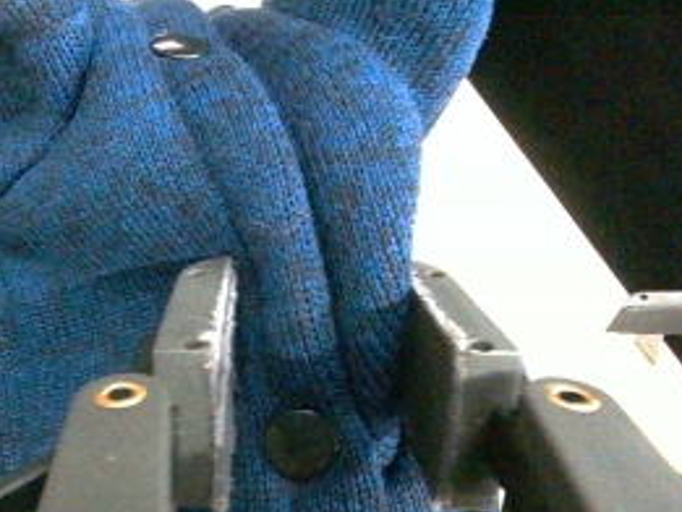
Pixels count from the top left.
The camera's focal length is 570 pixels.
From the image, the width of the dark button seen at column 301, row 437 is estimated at 1.2 cm.
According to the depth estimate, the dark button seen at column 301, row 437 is 10.0 cm from the camera.
